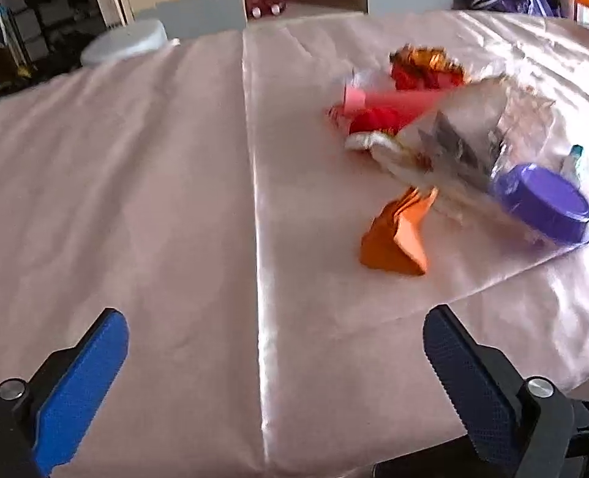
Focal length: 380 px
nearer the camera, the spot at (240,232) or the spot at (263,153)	spot at (240,232)
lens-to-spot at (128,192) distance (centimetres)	26.1
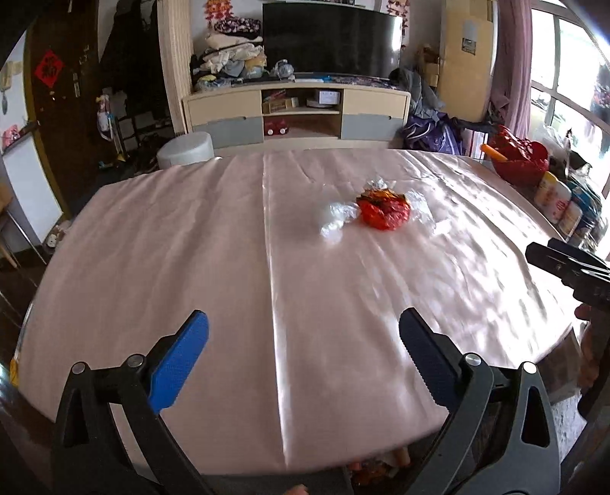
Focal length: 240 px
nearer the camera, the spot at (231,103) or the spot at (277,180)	spot at (277,180)
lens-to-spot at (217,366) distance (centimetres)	16.8
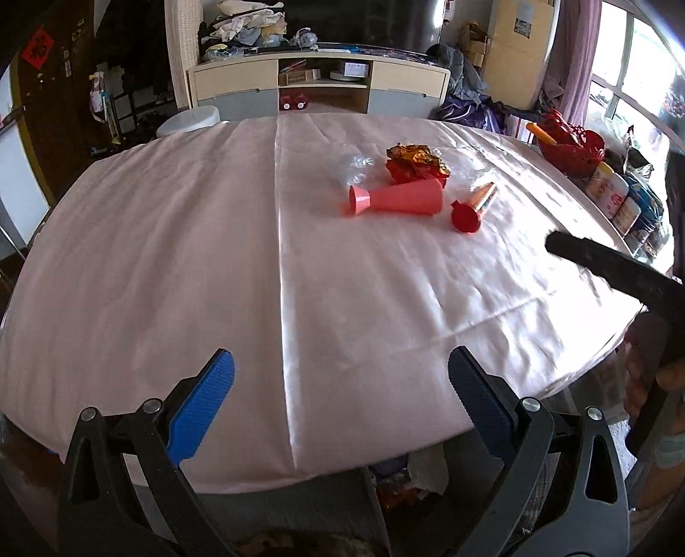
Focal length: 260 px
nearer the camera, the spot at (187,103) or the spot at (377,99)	spot at (187,103)
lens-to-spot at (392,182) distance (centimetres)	28.6
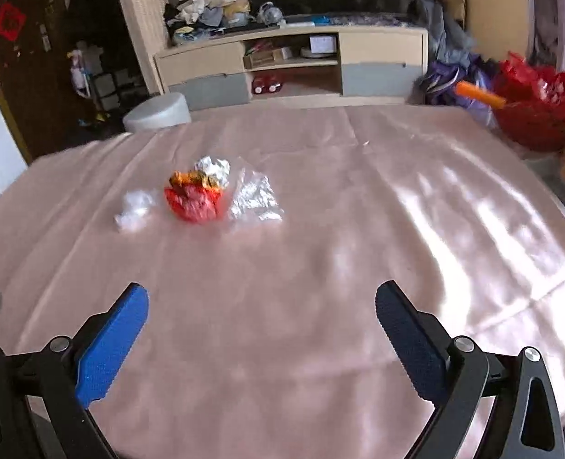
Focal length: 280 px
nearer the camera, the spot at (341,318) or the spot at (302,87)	spot at (341,318)
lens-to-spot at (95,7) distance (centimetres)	116.6
